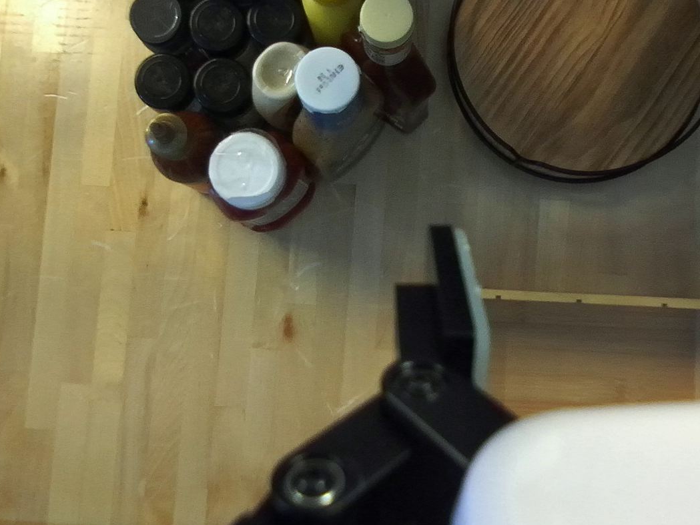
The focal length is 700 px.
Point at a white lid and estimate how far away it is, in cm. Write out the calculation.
Pixel: (245, 163)
Opposite edges: (219, 143), (274, 198)
Span in pixels = √((274 - 219)² + (198 - 143)²) = 78 px
Real span ≈ 5.5 cm
Distance = focal length · real span / span in pixels = 700 · 5.5 / 78 = 49.4 cm
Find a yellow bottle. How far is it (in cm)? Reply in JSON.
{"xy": [330, 1], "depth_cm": 52.1}
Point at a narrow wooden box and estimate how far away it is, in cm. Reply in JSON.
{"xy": [588, 349], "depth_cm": 62.7}
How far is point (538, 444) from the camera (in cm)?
8.9
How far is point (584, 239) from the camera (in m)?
0.640
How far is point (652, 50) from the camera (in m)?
0.624
